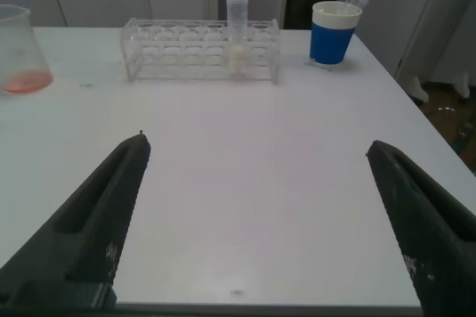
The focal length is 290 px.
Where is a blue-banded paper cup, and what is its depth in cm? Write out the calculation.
Location: (336, 15)
Opposite edges: (312, 33), (351, 35)
Size in the image = sqrt((351 - 312)**2 + (35 - 33)**2) = 39 px
True size ~ 6.1 cm
Depth = focal length * true size / size in the image = 290 * 6.1 / 39 = 45.4 cm
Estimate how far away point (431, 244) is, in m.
0.080
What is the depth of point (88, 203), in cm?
8.5
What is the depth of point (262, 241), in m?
0.250
